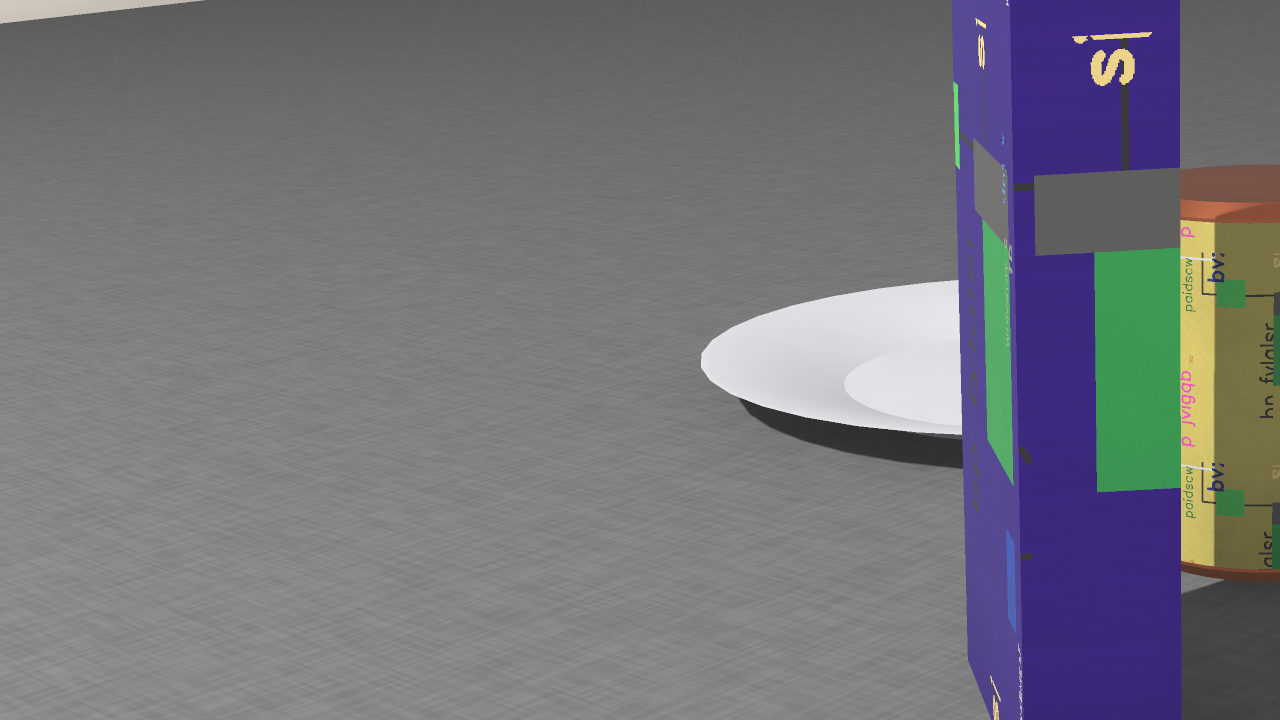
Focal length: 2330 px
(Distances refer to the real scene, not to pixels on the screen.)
The vector from the spot at pixel (1032, 378) to the spot at pixel (978, 38) has a length of 8.4 centimeters.
The distance separating the spot at pixel (1154, 317) and the spot at pixel (287, 32) is roughly 219.2 centimeters.
The scene depth at the spot at pixel (1032, 378) is 50.5 centimeters.
Seen from the camera, the spot at pixel (279, 319) lies at a depth of 109.8 centimeters.
Of the spot at pixel (1154, 317) and the spot at pixel (287, 32), the one farther from the camera is the spot at pixel (287, 32).
The estimated depth of the spot at pixel (962, 343) from the camera is 59.4 centimeters.
distance from the spot at pixel (992, 129) to the spot at pixel (279, 319) is roughly 62.9 centimeters
